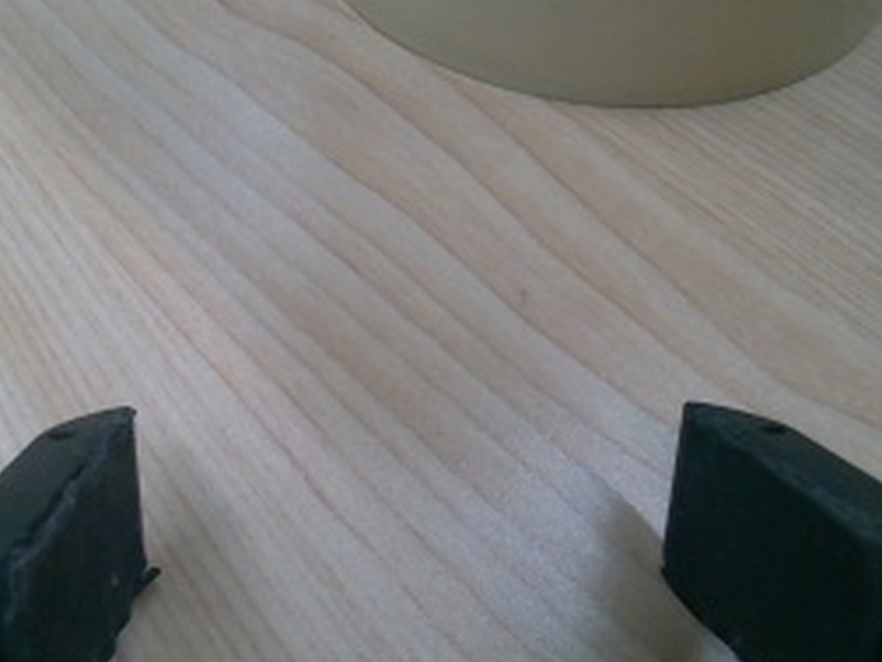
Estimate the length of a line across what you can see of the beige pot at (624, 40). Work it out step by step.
True size ≈ 9.4 cm
Edges: (397, 40), (859, 40)
Apparent size = 859 - 397 = 462 px
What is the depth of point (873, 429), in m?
0.113
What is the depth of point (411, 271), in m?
0.129
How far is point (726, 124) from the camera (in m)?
0.146
